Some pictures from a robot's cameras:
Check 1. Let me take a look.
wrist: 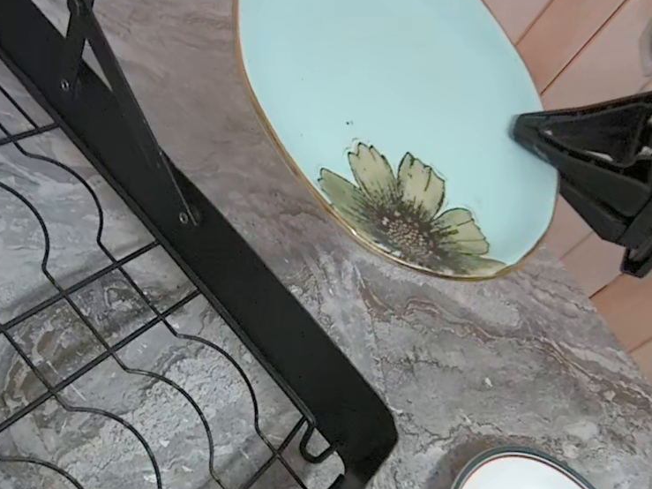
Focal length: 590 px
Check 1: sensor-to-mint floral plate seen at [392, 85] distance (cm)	33.9
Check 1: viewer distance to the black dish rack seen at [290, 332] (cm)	30.7
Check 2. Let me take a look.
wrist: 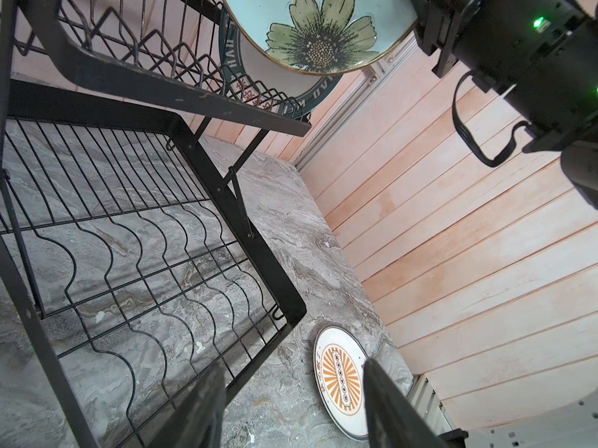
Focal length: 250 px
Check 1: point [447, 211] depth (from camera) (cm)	31.6
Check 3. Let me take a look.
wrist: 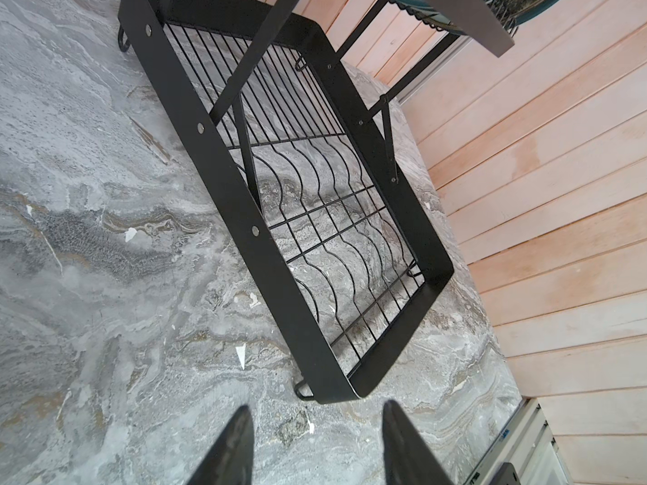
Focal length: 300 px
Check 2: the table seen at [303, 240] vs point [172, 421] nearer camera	point [172, 421]
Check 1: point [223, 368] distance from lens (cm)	33.3
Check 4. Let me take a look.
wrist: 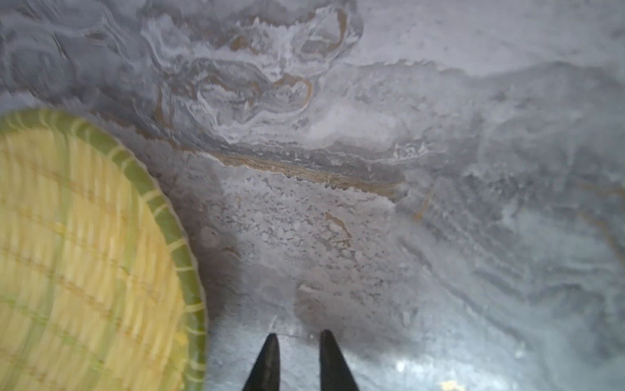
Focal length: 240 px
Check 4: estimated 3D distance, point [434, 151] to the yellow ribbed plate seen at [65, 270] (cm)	19.1
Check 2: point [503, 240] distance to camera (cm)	61.4
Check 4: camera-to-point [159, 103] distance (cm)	11.7
